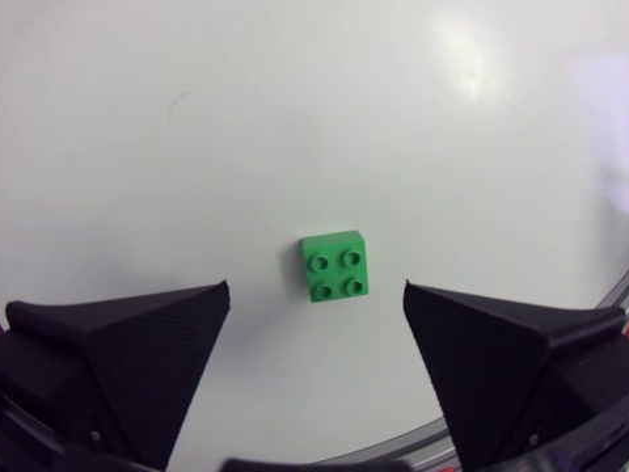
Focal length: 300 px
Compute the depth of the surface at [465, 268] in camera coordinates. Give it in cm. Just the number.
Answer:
17.7
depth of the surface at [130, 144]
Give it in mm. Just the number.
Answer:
145
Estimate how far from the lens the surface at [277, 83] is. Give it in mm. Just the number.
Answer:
141
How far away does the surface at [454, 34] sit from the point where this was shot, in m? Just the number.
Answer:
0.134
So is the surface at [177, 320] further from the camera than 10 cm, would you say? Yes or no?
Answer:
No
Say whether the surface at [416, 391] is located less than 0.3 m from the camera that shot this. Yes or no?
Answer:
Yes
